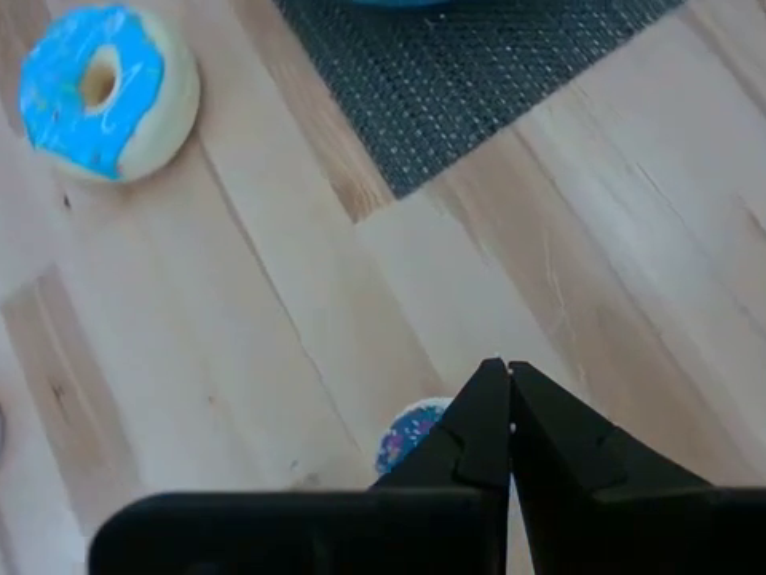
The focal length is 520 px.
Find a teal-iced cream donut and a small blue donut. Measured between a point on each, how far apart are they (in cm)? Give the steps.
Teal-iced cream donut: pixel (109, 90), depth ≈ 23.4 cm
Small blue donut: pixel (83, 134), depth ≈ 22.1 cm
Difference in the image plane ≈ 2.4 cm
Depth difference = 23.4 − 22.1 = 1.3 cm
Distance = √(difference in the image plane² + depth difference²) = √(2.4² + 1.3²) = 2.7 cm
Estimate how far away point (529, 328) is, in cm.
19.9
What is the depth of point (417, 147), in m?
0.219
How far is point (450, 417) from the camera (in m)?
0.078
